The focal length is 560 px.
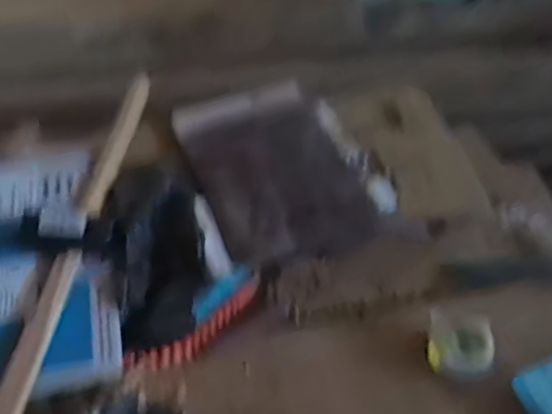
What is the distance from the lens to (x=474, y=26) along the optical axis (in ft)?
3.338

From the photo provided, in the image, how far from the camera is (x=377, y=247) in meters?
0.722

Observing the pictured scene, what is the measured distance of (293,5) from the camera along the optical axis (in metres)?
1.087

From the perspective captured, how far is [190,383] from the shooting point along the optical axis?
609 millimetres

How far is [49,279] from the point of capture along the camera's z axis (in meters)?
0.636

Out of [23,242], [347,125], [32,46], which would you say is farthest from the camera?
[32,46]

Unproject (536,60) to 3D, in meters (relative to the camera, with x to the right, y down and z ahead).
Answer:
(0.550, -0.310, 1.167)

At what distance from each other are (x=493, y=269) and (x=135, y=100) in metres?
0.552

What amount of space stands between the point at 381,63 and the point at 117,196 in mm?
544

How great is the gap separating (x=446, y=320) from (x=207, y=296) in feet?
0.882

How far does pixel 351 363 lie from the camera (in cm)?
64.4

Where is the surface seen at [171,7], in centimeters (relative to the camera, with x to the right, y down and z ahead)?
(-22.0, -41.9, 115.5)

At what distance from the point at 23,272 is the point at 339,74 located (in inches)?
25.00

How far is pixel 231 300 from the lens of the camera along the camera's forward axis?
2.219 feet

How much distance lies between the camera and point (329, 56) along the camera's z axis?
1.038m

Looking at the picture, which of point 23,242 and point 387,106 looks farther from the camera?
point 387,106

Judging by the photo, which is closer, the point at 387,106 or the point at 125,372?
the point at 125,372

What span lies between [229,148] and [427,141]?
0.293m

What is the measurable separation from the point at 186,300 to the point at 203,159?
19.7 cm

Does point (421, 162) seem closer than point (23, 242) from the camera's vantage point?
No

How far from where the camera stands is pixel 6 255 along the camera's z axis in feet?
2.115

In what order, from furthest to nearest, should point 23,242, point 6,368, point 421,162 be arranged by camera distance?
point 421,162
point 23,242
point 6,368

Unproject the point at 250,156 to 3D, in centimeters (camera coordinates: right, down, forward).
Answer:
(-3.4, -6.7, 74.7)
